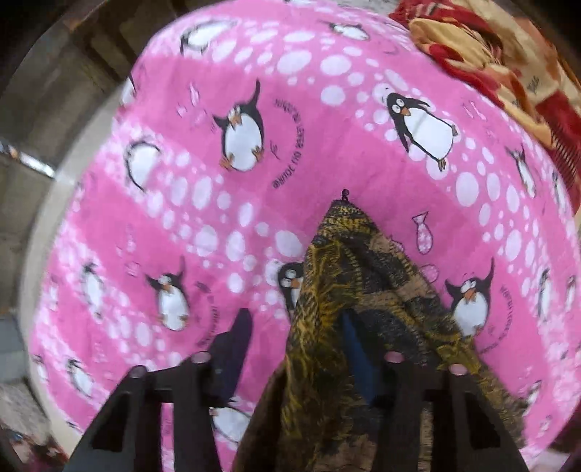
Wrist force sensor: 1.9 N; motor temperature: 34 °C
Q1. Let me know the depth of the cloth at column 349, row 291. Answer in cm.
A1. 11.5

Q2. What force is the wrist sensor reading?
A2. 1.9 N.

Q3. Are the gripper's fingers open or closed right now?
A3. They are open.

Q4. Depth of pixel column 151, row 156 from the viewer? Answer in cm.
A4. 15.4

Q5. When you look at this photo, can you tell me which of the two, pixel column 216, row 248 or pixel column 406, row 345, is positioned farther away from the camera that took it?
A5. pixel column 216, row 248

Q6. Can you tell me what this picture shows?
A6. A black gripper is held over a dark patterned cloth lying on a pink fabric printed with penguins and pale spots, with a red and yellowish cloth in the top right corner.

Q7. What depth does the camera see pixel column 179, row 89 at? Answer in cm.
A7. 13.8

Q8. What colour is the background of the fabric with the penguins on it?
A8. Pink.

